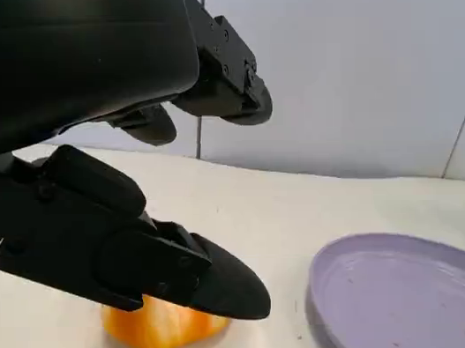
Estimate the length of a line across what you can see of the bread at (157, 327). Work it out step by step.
Physical span ~ 7.8 cm
Edges: (102, 312), (202, 339)
Span in the image = sqrt((202 - 102)**2 + (339 - 312)**2) = 104 px
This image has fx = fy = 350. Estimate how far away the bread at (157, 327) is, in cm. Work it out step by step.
Depth = focal length * physical span / span in the image = 350 * 7.8 / 104 = 26.2 cm
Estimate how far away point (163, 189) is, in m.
0.508
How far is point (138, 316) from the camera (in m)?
0.246
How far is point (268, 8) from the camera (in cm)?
48.6
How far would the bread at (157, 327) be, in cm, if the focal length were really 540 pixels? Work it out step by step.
Depth = focal length * physical span / span in the image = 540 * 7.8 / 104 = 40.5 cm
